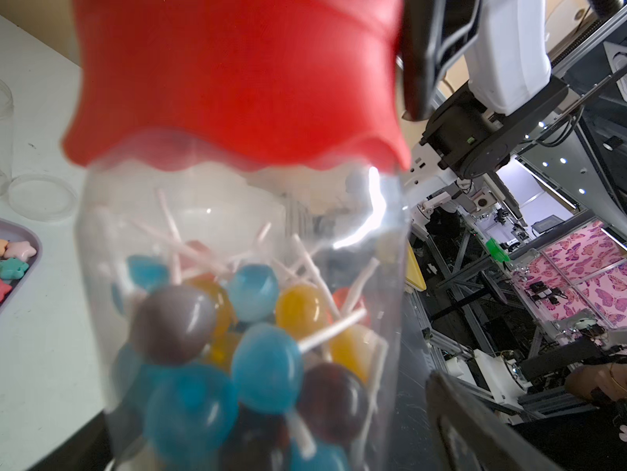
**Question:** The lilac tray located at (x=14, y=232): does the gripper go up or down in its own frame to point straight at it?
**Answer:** down

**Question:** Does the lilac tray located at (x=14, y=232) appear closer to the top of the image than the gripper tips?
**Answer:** yes

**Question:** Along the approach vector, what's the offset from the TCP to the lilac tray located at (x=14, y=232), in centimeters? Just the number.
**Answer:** 20.0

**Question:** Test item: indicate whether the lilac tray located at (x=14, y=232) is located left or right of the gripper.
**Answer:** left

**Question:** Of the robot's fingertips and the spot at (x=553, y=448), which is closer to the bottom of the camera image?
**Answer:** the spot at (x=553, y=448)

